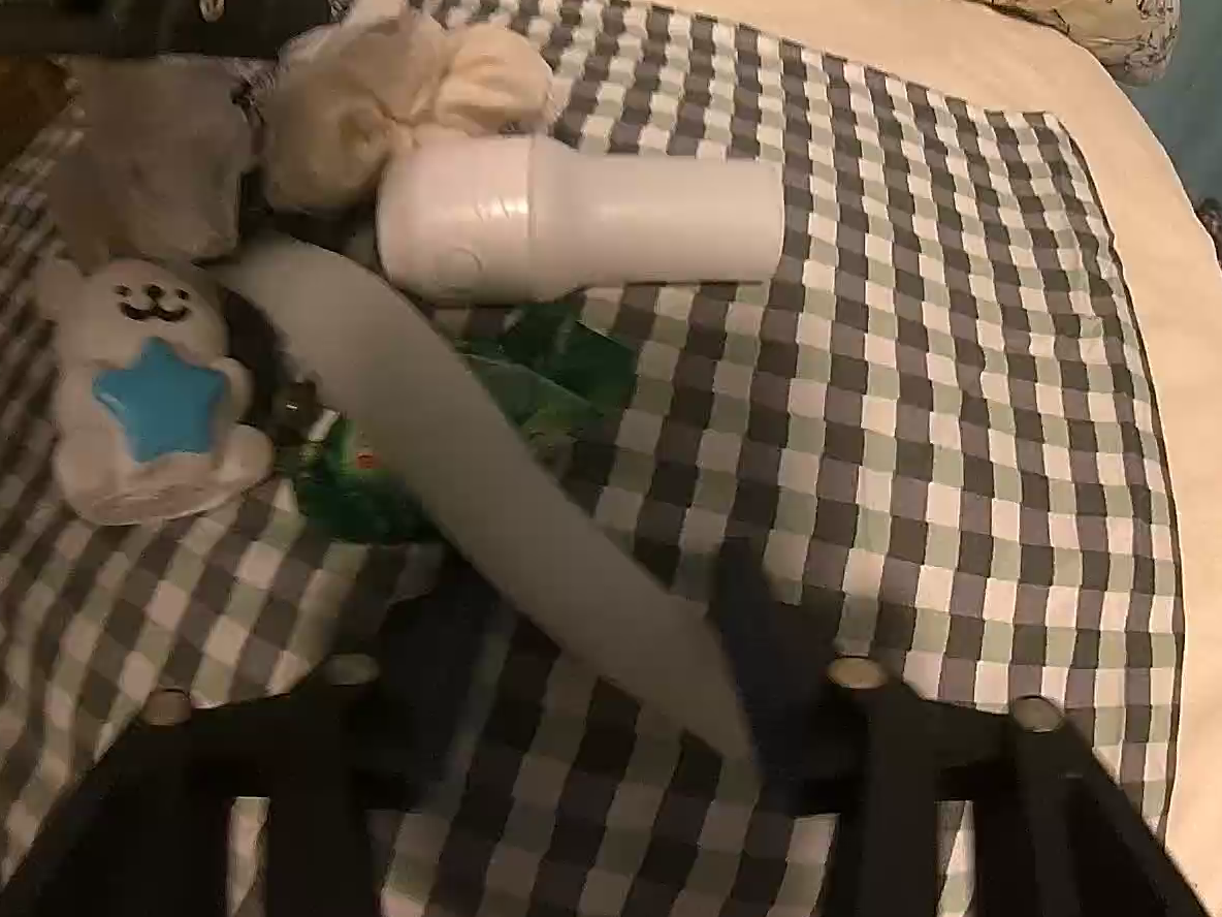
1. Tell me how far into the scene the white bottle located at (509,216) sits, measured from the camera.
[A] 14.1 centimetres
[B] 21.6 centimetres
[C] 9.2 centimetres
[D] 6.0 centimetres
[A]
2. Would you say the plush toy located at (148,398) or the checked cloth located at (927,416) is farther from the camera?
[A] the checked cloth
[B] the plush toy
[A]
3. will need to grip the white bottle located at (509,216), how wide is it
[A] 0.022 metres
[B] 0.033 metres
[B]
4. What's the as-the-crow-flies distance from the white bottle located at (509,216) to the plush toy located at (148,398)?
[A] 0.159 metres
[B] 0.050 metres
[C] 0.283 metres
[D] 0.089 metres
[D]
